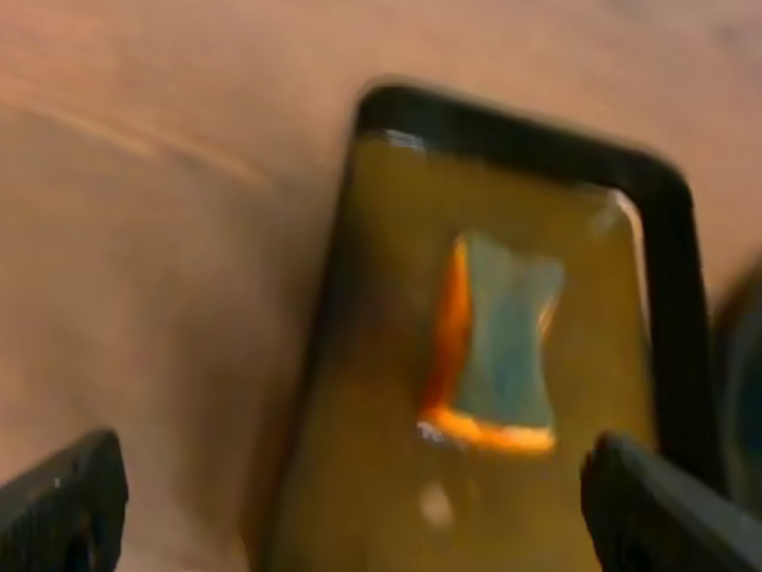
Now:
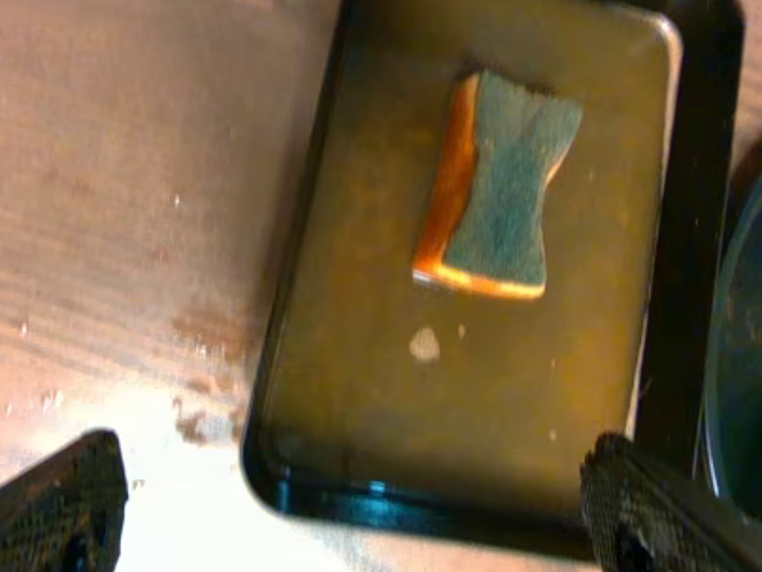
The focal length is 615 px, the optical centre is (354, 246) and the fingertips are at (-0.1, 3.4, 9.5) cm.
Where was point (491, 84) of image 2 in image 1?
[479, 243]
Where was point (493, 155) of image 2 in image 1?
[488, 308]
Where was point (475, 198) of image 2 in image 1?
[475, 347]
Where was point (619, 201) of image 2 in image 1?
[609, 354]
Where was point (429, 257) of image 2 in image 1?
[435, 404]
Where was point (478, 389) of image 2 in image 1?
[497, 556]
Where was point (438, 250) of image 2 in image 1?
[444, 396]
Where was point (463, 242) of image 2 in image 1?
[467, 389]
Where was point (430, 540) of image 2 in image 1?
out of view
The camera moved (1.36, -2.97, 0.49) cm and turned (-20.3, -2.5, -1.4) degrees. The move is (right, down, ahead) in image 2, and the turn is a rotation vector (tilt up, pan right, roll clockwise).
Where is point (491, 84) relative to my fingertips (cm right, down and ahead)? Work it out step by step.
Same point in image 1: (479, 243)
Lens distortion: small
Without the rotation = (479, 243) rotated by (20.3, 2.5, 1.4) degrees = (520, 18)
Shift in y = 18 − 84 = -66 px
Pixels from centre = 18 − 246 = -228 px
Depth = (focal length × move down − pixels from centre × move ahead) ÷ shift = (615 × (-2.97) − (-228) × 0.49) ÷ (-66) = (-1826.55 − (-111.72)) ÷ (-66) = -1714.83 ÷ (-66) = 26.0 cm
Right of the camera = (x − centre x) × depth ÷ focal length = (491 − 354) × 26.0 ÷ 615 = 5.8 cm
Down from the camera = (y − centre y) × depth ÷ focal length = (84 − 246) × 26.0 ÷ 615 = -6.8 cm
From the fingertips = (right, down, depth) − fingertips = (5.8, -6.8, 26.0) − (-0.1, 3.4, 9.5) = (5.9, -10.2, 16.5) cm
Is that point where the fingertips would close? no
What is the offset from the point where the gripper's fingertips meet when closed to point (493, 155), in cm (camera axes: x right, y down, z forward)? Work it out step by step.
Same point in image 1: (488, 308)
Lens distortion: small
Without the rotation = (488, 308) rotated by (20.3, 2.5, 1.4) degrees = (522, 90)
Shift in y = 90 − 155 = -65 px
Pixels from centre = 90 − 246 = -156 px
Depth = (focal length × move down − pixels from centre × move ahead) ÷ shift = (615 × (-2.97) − (-156) × 0.49) ÷ (-65) = (-1826.55 − (-76.44)) ÷ (-65) = -1750.11 ÷ (-65) = 26.9 cm
Right of the camera = (x − centre x) × depth ÷ focal length = (493 − 354) × 26.9 ÷ 615 = 6.1 cm
Down from the camera = (y − centre y) × depth ÷ focal length = (155 − 246) × 26.9 ÷ 615 = -4.0 cm
From the fingertips = (right, down, depth) − fingertips = (6.1, -4.0, 26.9) − (-0.1, 3.4, 9.5) = (6.2, -7.4, 17.4) cm
Is that point where the fingertips would close? no
